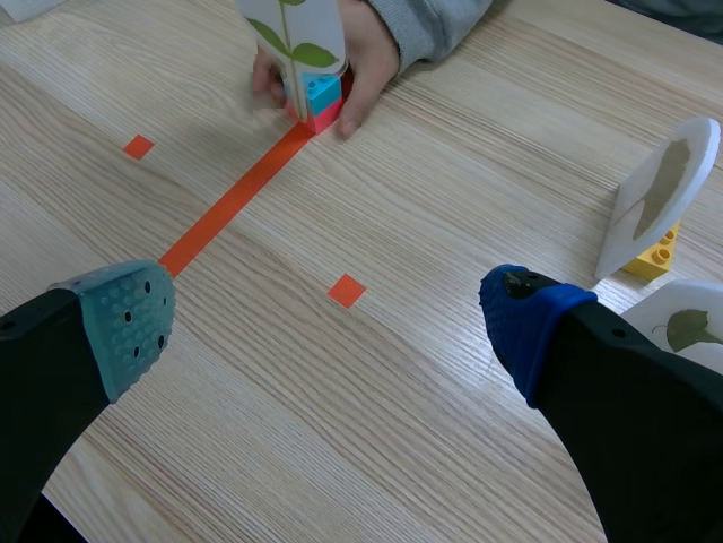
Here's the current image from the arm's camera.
Q: Say how far the surface at (264, 356) is from the card at (292, 39). (Unit: inches) Reply in plain English.
A: About 8.3 inches apart.
Q: Less than 5.7 inches between the lens and the card at (292, 39)? Write 1 for yes and 0 for no.
A: 0
Q: Find the real distance, not the image one, between the surface at (520, 251) and the surface at (338, 450). (Unit: inches) Reply in plain English.
A: About 7.4 inches.
Q: Depth reading at the surface at (338, 450)? (Unit: inches) Reply in plain English.
A: That's 10.6 inches.
